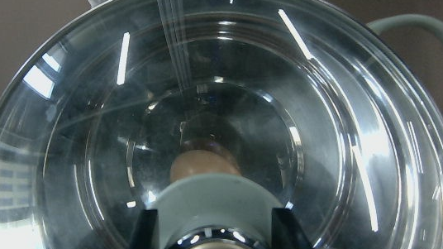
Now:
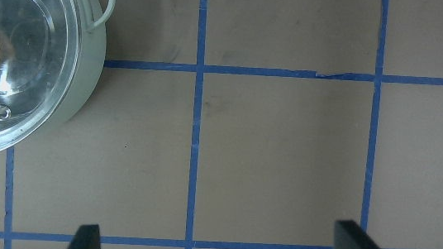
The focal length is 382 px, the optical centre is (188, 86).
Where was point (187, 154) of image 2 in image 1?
out of view
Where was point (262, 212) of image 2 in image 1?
out of view
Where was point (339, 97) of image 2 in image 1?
out of view
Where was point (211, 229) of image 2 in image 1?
out of view
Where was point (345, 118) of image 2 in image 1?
out of view
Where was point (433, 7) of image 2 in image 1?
out of view
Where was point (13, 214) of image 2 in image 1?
out of view
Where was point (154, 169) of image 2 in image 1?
out of view
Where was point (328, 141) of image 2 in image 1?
out of view
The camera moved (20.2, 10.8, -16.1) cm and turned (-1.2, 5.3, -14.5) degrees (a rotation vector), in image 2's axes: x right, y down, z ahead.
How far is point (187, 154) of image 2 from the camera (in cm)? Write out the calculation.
Match in image 1: out of view, so can't triangulate
Estimated depth ≈ 50.8 cm
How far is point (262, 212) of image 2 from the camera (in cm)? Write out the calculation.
Match in image 1: out of view, so can't triangulate
Estimated depth ≈ 51.6 cm
